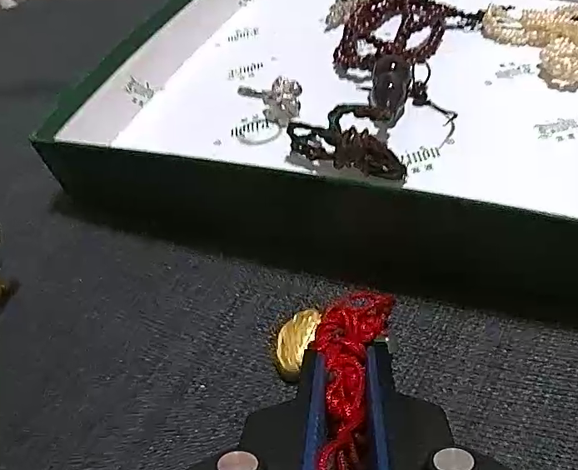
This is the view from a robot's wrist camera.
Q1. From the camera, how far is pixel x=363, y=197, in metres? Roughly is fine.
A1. 0.13 metres

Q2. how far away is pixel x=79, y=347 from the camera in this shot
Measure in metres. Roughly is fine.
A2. 0.16 metres

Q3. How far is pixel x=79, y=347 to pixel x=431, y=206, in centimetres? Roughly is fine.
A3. 12 centimetres

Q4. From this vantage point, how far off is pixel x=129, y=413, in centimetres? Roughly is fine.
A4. 14 centimetres

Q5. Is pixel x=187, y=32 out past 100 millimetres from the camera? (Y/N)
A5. Y

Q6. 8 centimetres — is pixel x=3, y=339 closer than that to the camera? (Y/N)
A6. N

